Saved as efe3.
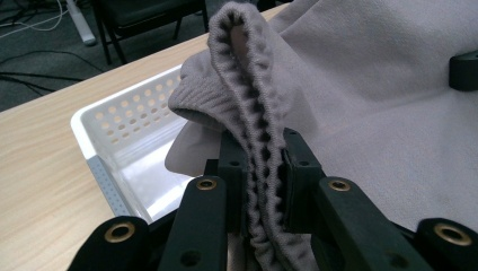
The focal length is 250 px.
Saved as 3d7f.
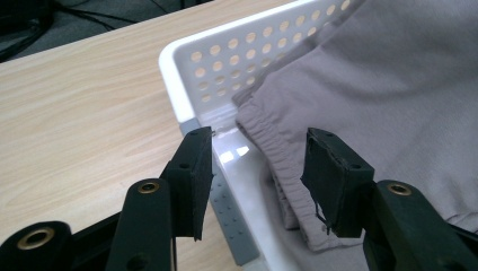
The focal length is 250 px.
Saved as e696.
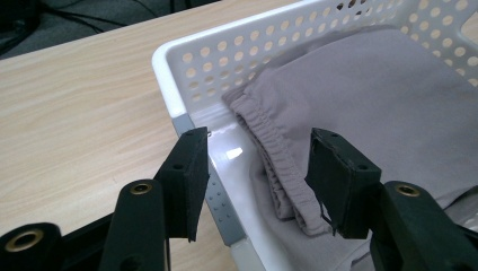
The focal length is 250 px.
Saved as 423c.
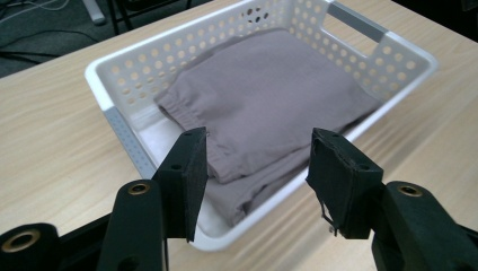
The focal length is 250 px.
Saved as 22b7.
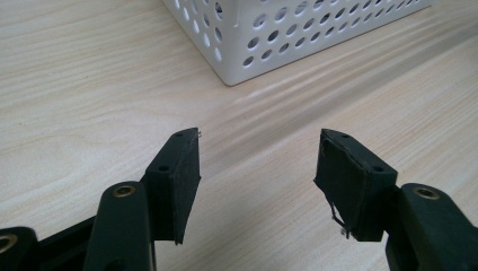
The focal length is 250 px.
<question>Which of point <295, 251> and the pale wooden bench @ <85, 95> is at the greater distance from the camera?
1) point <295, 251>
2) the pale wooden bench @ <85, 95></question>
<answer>2</answer>
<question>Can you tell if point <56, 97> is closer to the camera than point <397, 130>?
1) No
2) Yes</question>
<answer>2</answer>
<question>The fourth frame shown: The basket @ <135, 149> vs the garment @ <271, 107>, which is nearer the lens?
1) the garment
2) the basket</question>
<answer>2</answer>
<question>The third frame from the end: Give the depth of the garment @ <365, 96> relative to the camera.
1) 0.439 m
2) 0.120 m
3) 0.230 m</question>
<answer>3</answer>
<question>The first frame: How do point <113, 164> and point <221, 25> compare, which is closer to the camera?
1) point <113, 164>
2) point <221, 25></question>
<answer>2</answer>
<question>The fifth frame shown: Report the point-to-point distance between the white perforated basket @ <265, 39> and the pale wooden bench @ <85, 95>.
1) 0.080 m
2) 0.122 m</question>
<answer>2</answer>
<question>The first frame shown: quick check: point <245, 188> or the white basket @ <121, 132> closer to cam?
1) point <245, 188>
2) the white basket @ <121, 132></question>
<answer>1</answer>
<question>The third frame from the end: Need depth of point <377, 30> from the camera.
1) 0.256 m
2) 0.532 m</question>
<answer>1</answer>
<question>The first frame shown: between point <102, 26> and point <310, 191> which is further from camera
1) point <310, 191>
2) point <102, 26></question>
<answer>2</answer>
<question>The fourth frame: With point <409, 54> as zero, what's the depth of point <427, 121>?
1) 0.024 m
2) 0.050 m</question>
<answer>2</answer>
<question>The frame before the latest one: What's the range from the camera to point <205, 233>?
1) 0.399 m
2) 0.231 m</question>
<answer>2</answer>
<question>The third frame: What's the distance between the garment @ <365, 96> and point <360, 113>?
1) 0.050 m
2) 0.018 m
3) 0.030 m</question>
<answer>2</answer>
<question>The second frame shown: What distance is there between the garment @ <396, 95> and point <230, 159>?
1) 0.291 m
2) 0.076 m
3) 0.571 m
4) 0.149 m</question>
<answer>4</answer>
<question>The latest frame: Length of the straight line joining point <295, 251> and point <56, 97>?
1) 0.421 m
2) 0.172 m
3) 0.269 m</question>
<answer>2</answer>
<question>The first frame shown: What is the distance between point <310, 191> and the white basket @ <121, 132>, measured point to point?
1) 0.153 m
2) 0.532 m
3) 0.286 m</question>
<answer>3</answer>
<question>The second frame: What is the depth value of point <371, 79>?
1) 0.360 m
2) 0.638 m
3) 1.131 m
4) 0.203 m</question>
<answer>4</answer>
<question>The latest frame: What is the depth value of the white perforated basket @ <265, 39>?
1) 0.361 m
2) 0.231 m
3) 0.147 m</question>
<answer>3</answer>
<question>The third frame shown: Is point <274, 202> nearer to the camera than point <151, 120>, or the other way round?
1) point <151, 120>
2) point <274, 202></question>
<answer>2</answer>
